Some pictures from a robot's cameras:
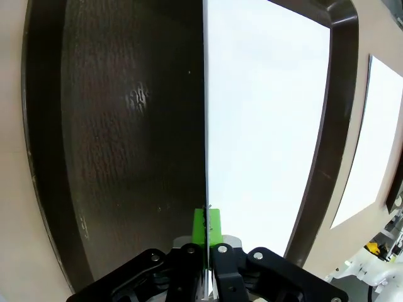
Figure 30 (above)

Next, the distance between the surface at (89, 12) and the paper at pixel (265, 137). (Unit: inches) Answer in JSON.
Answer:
{"answer_in": 6.7}
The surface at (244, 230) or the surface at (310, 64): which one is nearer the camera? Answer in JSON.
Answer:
{"answer": "surface at (310, 64)"}
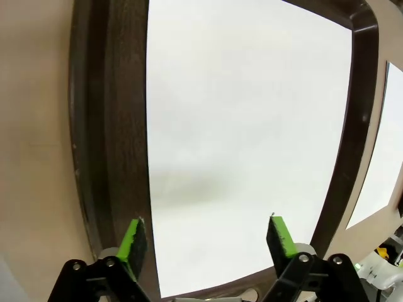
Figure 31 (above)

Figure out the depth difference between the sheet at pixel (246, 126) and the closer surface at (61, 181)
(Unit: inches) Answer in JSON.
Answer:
{"answer_in": 1.6}
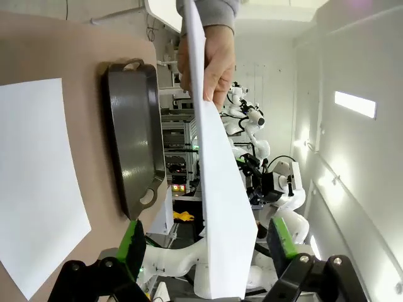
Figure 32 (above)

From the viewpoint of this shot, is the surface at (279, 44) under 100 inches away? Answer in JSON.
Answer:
{"answer": false}
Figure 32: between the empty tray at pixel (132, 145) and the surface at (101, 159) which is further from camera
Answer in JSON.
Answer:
{"answer": "empty tray at pixel (132, 145)"}
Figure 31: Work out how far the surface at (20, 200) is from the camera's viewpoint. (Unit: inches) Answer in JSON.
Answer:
{"answer_in": 5.1}
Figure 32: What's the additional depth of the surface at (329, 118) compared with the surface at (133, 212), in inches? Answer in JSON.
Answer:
{"answer_in": 112.1}
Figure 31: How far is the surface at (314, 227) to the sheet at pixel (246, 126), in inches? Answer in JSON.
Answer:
{"answer_in": 7.8}
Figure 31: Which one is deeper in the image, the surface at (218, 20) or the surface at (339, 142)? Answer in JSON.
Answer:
{"answer": "surface at (339, 142)"}
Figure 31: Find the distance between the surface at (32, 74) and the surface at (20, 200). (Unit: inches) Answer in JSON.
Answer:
{"answer_in": 3.6}
